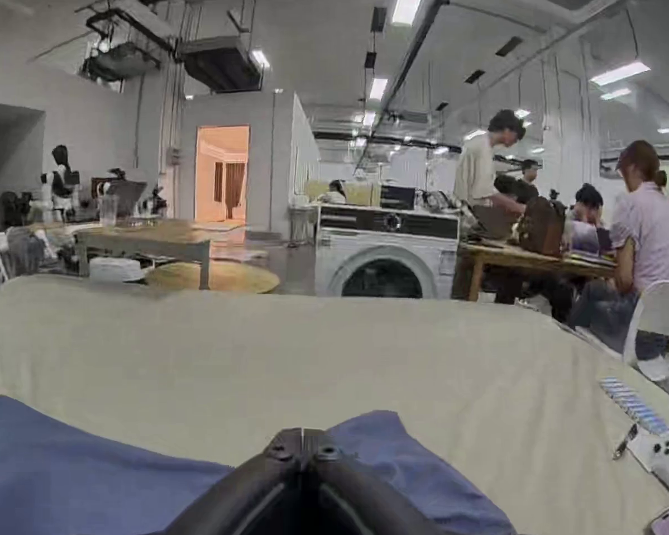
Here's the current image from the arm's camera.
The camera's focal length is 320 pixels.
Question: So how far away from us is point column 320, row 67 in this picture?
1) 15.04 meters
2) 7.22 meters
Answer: 2

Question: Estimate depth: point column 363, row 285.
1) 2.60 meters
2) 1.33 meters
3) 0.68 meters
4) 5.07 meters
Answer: 2

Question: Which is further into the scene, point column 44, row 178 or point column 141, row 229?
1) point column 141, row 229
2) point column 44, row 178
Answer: 2

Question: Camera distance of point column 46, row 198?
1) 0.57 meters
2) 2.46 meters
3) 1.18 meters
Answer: 2

